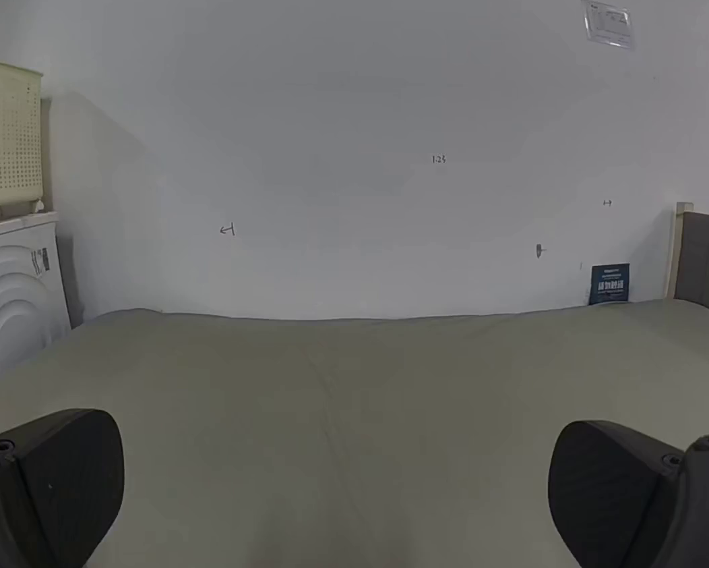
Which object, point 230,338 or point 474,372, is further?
point 230,338

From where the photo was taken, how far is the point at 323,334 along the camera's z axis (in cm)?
102.3

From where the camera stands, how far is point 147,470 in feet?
1.57

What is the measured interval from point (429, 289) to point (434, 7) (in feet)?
2.86

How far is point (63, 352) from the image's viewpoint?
0.80 metres

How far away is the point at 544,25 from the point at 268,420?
1337 mm

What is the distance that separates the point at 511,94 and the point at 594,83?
0.33 meters

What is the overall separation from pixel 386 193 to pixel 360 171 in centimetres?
10.0

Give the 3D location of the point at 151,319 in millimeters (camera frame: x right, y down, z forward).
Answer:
(-630, 123, 1086)

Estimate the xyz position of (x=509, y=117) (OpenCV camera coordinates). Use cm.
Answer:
(47.8, -49.5, 102.6)

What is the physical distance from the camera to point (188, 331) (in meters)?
1.01

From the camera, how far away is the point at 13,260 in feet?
2.61

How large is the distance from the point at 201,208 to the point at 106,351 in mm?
511

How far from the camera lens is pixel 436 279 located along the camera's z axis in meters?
1.15

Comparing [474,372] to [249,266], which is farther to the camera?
[249,266]

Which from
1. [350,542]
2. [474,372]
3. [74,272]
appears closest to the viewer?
[350,542]

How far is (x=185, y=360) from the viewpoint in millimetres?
839

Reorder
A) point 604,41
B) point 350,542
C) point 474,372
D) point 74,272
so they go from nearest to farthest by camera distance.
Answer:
point 350,542 → point 474,372 → point 604,41 → point 74,272

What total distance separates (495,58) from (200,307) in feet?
4.00

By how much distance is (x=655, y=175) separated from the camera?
42.05 inches

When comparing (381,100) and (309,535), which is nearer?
(309,535)

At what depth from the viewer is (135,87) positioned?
3.227 ft

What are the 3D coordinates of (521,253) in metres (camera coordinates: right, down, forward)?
(0.527, -0.088, 1.137)
